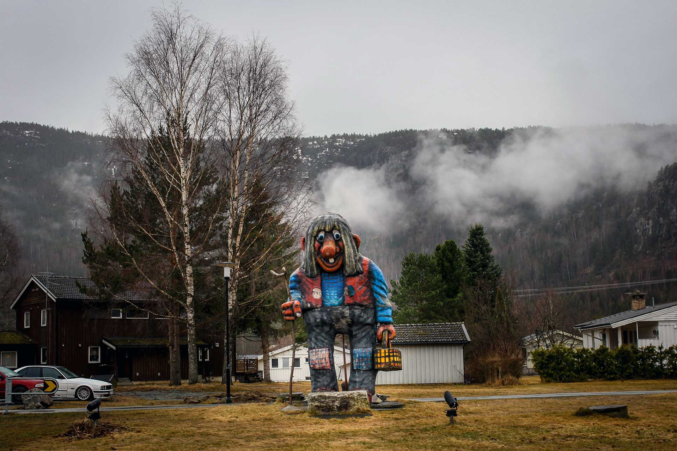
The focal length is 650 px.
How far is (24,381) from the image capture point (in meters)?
20.6

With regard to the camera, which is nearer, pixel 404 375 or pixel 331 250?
pixel 331 250

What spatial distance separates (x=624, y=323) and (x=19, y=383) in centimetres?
2657

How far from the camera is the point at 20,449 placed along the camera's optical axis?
1046 centimetres

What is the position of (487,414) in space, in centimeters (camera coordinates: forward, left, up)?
(1425, -327, -415)

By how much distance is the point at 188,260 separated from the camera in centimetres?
2609

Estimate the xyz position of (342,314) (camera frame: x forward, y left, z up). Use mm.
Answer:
(14398, -97, -1976)

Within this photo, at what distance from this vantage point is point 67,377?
69.3ft

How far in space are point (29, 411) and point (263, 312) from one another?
18.3m

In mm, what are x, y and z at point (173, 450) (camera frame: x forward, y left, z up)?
(10211, 2589, -3534)

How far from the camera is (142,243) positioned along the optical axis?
1187 inches

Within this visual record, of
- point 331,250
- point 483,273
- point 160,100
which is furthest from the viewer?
point 483,273

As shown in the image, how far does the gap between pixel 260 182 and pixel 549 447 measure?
61.4 ft

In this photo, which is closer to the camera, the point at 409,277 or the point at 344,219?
the point at 344,219

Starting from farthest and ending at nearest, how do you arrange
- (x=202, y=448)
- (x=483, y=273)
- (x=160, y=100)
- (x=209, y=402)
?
(x=483, y=273), (x=160, y=100), (x=209, y=402), (x=202, y=448)

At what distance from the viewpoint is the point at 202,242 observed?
92.0 ft

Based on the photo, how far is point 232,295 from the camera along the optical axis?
27219mm

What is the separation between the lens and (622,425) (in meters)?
11.8

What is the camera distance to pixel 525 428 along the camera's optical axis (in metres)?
11.9

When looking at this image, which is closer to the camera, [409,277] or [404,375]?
[404,375]

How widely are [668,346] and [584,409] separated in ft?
68.5

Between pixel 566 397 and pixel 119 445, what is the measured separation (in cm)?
1289

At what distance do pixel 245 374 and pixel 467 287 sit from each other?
16595 millimetres
